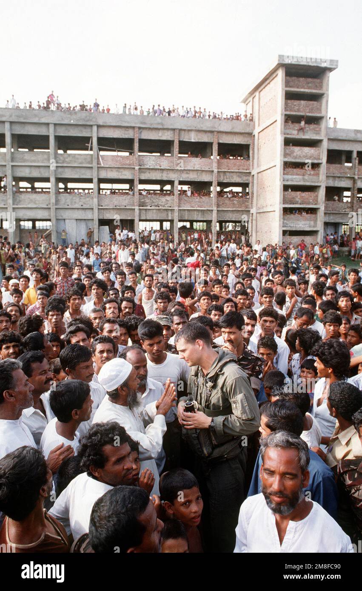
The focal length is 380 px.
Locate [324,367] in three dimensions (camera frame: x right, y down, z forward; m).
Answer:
(1.35, 0.68, 3.60)

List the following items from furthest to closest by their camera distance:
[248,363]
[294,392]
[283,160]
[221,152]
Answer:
1. [221,152]
2. [283,160]
3. [248,363]
4. [294,392]

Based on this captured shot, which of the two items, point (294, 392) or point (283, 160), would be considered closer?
point (294, 392)

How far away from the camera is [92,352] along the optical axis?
12.5 feet

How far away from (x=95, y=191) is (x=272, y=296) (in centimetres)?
2319

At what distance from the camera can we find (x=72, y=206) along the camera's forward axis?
89.8ft

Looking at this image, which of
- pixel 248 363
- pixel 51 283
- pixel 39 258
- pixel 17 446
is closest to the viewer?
pixel 17 446

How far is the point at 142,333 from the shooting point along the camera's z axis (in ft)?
12.3

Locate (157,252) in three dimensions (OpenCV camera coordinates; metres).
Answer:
(-1.19, -2.19, 19.38)

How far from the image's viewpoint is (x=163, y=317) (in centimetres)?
506

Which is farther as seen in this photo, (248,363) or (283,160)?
(283,160)

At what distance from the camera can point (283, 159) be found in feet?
85.7

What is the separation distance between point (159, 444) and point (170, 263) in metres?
14.3

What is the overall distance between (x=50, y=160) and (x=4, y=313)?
24.6 meters

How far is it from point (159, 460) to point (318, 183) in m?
27.4

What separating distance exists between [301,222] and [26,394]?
27.0 metres

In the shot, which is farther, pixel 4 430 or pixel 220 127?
pixel 220 127

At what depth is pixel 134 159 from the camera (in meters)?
27.7

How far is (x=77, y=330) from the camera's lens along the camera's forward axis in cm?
454

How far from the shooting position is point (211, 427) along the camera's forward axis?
277 centimetres

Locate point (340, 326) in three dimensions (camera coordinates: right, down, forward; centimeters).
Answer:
(221, 43, 527)

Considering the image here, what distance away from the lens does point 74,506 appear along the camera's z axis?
2.12 metres

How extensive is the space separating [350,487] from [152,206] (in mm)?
27207
